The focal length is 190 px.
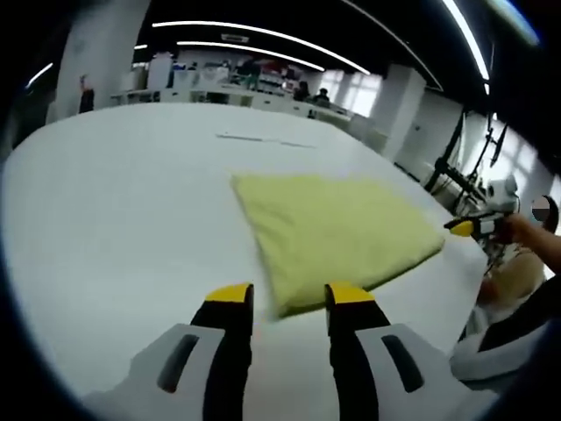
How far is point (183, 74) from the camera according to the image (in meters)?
1.515

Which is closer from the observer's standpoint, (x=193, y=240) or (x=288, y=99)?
(x=193, y=240)

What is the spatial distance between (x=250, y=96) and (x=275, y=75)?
3.612 metres

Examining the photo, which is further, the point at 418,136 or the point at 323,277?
the point at 418,136

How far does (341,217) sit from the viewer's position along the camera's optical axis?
26.2cm

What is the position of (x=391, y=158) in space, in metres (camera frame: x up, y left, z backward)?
(1.165, -2.458, -3.843)

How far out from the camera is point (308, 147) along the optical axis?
510mm

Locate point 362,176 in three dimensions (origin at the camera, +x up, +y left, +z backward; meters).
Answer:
(0.077, -0.187, -0.440)

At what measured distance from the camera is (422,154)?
11.365 ft

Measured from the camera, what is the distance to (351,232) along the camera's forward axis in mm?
239

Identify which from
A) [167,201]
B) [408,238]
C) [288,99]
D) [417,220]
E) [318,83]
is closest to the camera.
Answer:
[167,201]

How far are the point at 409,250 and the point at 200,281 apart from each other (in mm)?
282

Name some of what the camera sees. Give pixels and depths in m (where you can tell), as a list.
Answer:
- folded yellow garment [338, 230]: 0.237 m
- white desk [105, 203]

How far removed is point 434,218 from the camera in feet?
1.264

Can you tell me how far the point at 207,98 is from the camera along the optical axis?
1.943m

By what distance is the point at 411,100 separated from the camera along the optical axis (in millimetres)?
2972

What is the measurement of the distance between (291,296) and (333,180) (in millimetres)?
265

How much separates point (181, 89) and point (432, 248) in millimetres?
2515
